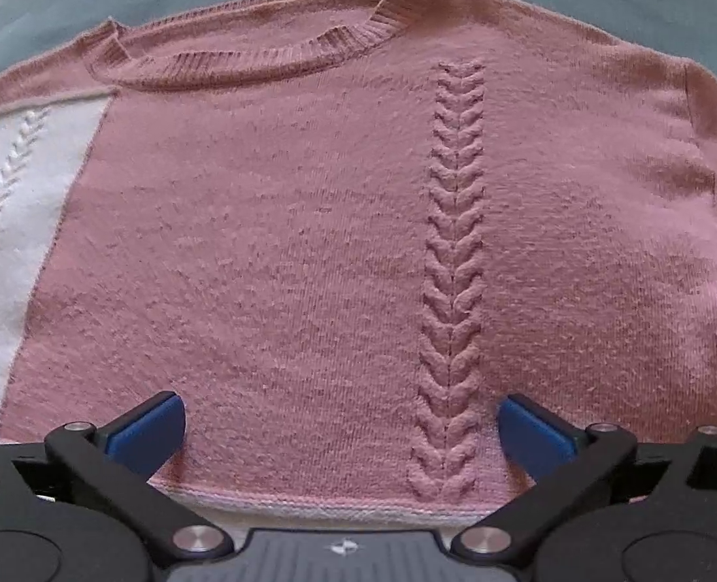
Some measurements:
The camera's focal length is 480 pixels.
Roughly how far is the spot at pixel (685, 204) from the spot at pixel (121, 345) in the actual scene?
8.9 inches
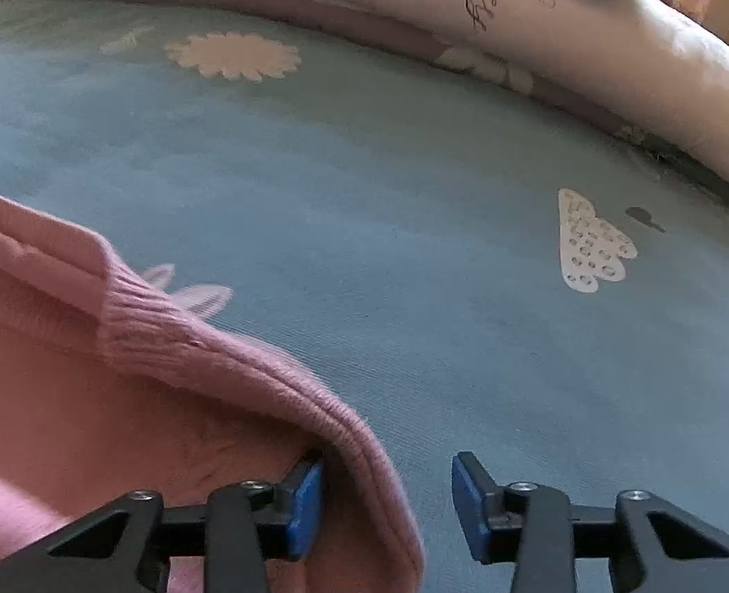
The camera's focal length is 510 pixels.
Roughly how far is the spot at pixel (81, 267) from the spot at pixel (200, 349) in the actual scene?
2.1 inches
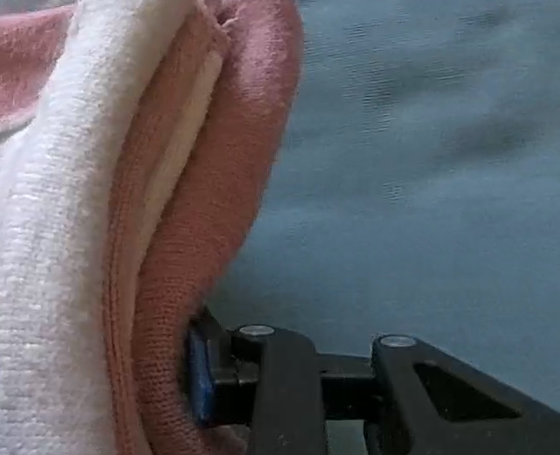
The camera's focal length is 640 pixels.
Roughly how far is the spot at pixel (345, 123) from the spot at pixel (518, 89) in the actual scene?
3.8 inches
